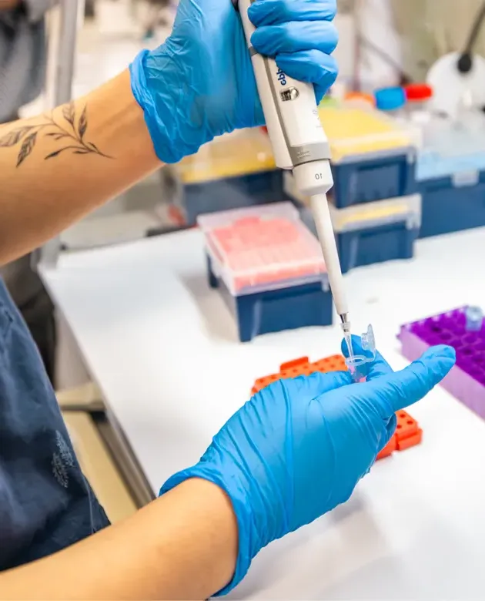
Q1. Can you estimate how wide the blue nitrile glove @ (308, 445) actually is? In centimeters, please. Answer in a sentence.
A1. The span of the blue nitrile glove @ (308, 445) from edge to edge is 8.1 cm.

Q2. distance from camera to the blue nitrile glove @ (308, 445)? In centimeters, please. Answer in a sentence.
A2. The camera depth at the blue nitrile glove @ (308, 445) is 59.4 cm.

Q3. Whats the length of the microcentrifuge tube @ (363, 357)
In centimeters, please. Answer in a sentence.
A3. The maximum extent of the microcentrifuge tube @ (363, 357) is roughly 3.7 cm.

